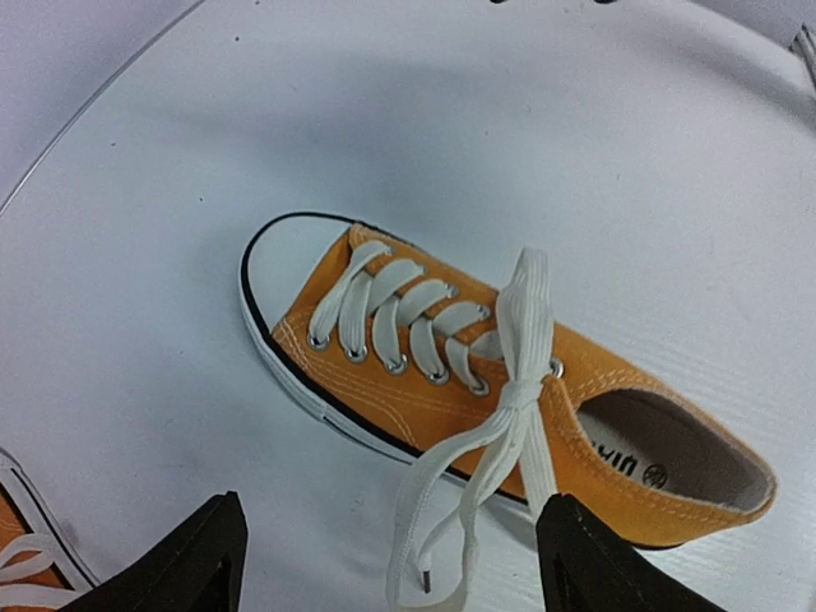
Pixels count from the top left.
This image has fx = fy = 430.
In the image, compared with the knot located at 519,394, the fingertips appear lower.
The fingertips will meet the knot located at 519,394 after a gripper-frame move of 1.5 inches right, 0.2 inches up and 1.6 inches forward.
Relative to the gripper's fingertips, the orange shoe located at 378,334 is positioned 0.3 inches left, 0.1 inches up and 3.2 inches forward.
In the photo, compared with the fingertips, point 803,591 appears lower.
